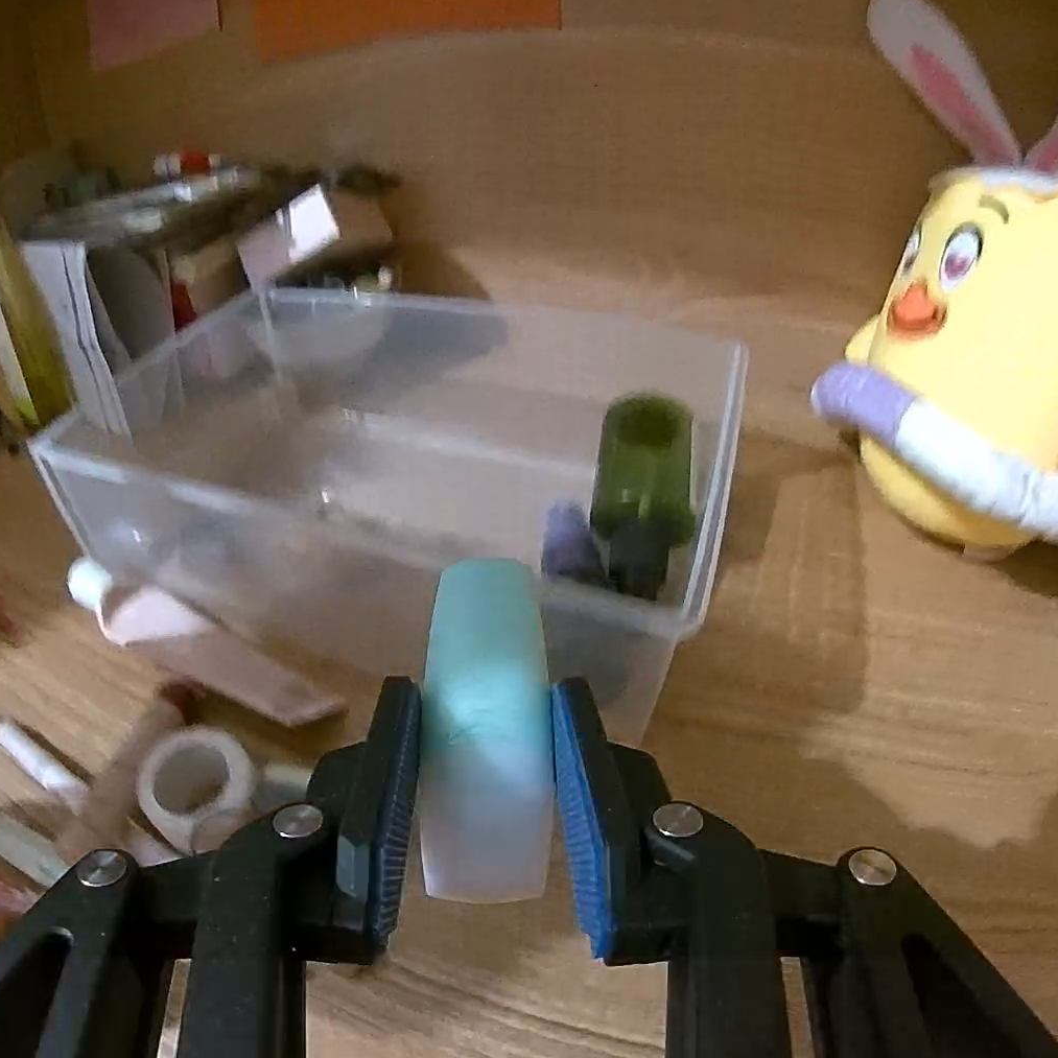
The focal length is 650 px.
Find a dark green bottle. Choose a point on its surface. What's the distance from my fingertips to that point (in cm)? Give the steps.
Where the fingertips would meet: pixel (484, 718), depth ≈ 12.9 cm
Dark green bottle: pixel (644, 464), depth ≈ 24.3 cm
Forward = object depth − fingertip depth = 24.3 − 12.9 = 11.4 cm
Right of the fingertips ≈ 6.3 cm
Down from the fingertips ≈ -6.6 cm
Total distance = √(forward² + right² + down²) = √(11.4² + 6.3² + (-6.6)²) = 14.6 cm
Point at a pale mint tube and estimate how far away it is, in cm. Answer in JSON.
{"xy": [486, 714], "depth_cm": 10.8}
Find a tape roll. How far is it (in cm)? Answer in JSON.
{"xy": [198, 777], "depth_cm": 17.9}
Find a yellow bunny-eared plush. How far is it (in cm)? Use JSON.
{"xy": [1003, 380], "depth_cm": 17.8}
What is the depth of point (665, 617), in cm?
14.4
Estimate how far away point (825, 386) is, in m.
0.256
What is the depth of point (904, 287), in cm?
23.0
